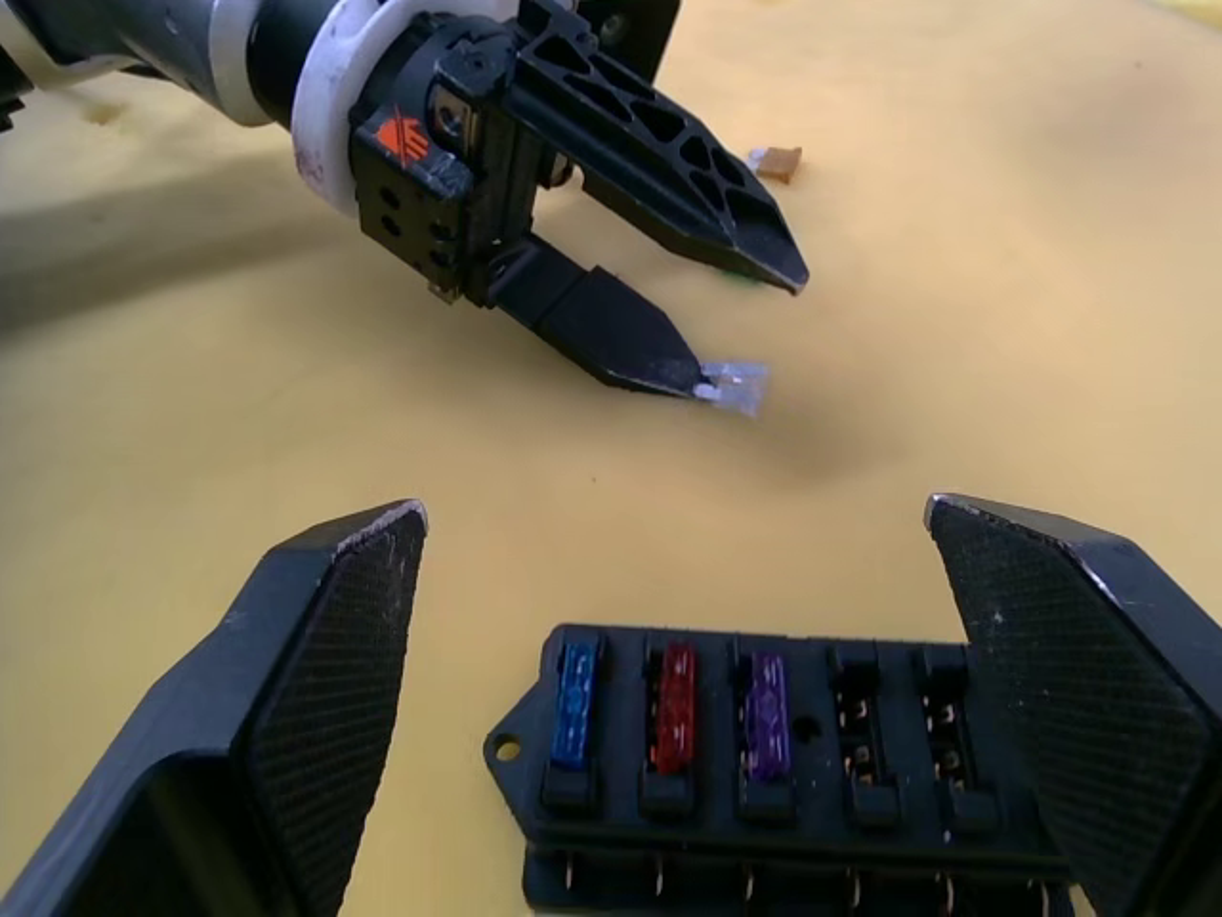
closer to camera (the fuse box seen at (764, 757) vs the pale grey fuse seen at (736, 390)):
fuse box
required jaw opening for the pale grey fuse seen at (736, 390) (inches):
0.7
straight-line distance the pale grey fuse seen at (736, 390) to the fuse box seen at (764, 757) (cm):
10.9
